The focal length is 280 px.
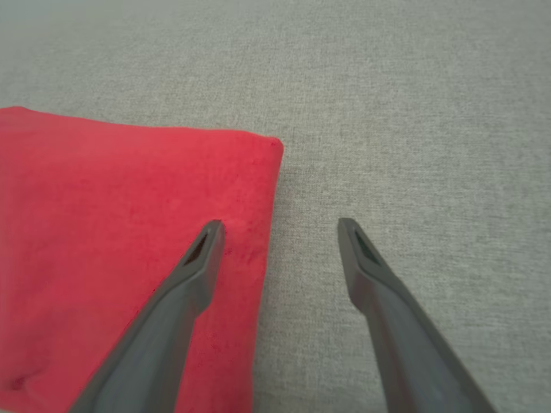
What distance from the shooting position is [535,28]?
19.2 cm

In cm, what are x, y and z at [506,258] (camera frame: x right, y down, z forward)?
(10.1, 2.3, 12.4)

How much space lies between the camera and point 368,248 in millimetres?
92

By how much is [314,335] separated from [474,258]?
7.9 centimetres

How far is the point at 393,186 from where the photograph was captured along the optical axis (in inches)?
5.72

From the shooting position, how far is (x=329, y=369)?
117mm

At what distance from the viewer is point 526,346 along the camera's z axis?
0.11 m

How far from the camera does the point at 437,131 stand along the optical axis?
0.16m

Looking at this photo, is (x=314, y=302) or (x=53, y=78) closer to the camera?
(x=314, y=302)

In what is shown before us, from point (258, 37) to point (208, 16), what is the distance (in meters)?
0.07

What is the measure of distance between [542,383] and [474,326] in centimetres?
3.0

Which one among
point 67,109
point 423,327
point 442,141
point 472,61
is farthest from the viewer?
point 67,109

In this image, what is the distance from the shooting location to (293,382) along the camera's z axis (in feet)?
0.38

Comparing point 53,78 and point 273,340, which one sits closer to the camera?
point 273,340

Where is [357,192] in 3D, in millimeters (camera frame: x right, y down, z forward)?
(42, -7, 146)

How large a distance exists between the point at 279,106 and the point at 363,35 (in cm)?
9.1

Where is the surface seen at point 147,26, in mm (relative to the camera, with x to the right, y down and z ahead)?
(-125, -176, 267)

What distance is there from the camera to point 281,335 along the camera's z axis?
124 millimetres

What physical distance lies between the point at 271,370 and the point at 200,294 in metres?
0.06

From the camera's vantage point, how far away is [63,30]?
301 millimetres

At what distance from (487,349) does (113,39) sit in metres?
0.36

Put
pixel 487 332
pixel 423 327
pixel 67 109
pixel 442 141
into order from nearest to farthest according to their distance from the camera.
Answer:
pixel 423 327 < pixel 487 332 < pixel 442 141 < pixel 67 109

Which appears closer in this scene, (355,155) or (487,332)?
(487,332)
